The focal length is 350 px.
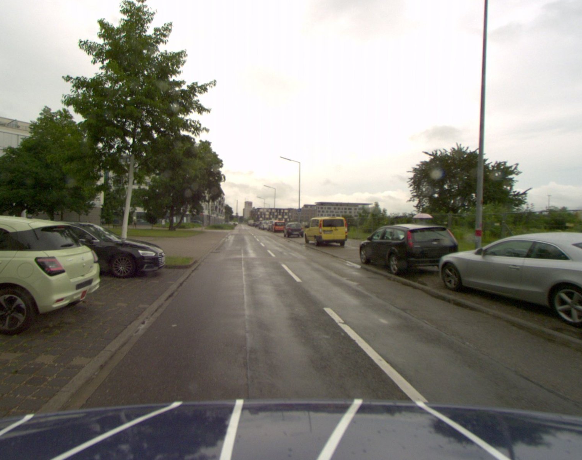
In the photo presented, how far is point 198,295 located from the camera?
7792 millimetres

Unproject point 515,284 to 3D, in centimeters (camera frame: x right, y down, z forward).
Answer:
(395, 97, 705)

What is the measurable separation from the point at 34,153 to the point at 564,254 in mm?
47140

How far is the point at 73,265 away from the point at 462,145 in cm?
5106

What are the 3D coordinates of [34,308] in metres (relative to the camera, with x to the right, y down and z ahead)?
(-3.20, 0.97, 3.93)

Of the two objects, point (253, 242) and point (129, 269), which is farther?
point (253, 242)

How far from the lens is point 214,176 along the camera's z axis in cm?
4315

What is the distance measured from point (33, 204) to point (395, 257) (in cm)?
4748

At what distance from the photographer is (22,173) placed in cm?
3310

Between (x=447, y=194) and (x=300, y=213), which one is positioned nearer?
(x=300, y=213)

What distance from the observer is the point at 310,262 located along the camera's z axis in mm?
14587

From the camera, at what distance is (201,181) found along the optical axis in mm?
39913

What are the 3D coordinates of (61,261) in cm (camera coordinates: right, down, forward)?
(-325, 44, 450)

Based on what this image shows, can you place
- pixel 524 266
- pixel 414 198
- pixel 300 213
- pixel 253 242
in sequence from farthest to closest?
pixel 414 198, pixel 300 213, pixel 253 242, pixel 524 266

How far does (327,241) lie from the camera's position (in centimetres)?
2262

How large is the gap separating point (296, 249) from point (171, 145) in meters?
11.0

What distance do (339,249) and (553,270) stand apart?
15.0 metres

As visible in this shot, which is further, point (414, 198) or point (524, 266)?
point (414, 198)

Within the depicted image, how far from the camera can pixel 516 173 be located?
157 ft

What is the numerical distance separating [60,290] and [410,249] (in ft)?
30.0

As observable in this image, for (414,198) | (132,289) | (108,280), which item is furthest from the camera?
(414,198)

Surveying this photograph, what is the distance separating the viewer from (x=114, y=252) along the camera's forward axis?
27.3 feet

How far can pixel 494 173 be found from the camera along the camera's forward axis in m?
43.8
